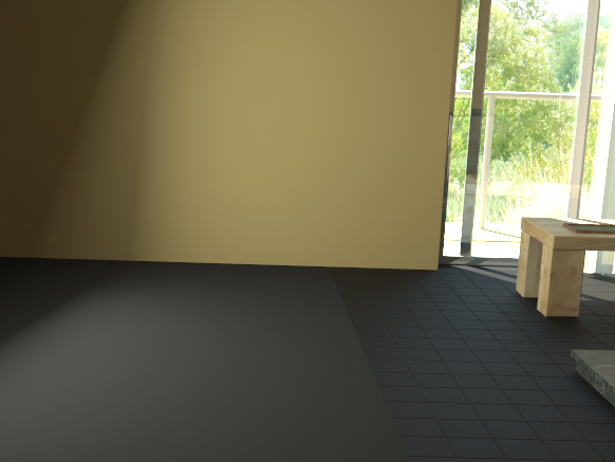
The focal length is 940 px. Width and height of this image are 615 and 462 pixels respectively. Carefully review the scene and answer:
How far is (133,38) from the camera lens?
5124 mm

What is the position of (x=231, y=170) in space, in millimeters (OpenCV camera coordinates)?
(-429, -342, 5300)

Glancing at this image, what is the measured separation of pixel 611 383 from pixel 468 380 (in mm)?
512

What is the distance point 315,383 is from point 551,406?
2.78 ft

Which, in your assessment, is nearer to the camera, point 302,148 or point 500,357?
point 500,357

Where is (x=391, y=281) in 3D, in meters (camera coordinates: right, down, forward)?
(0.46, 0.28, 5.16)

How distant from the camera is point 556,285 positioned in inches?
180

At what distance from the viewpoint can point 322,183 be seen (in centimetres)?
535

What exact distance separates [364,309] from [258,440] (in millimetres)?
1685

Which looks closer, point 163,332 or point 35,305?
point 163,332

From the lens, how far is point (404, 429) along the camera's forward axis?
10.2 ft

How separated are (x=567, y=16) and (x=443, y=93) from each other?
0.87 metres

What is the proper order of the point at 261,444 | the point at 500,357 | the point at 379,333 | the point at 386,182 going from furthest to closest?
1. the point at 386,182
2. the point at 379,333
3. the point at 500,357
4. the point at 261,444

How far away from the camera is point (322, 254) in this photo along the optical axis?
543cm

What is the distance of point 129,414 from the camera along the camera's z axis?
3113 mm

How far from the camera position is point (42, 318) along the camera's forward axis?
4.14m

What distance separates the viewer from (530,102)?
5.52m

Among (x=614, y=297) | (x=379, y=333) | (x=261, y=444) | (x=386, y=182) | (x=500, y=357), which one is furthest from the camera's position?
(x=386, y=182)

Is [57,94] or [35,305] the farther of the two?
[57,94]

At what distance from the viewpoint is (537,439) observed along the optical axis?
122 inches

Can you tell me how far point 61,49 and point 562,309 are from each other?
2.97m

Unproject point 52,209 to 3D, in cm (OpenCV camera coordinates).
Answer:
(-146, -12, 527)

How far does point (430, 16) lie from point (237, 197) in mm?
1469
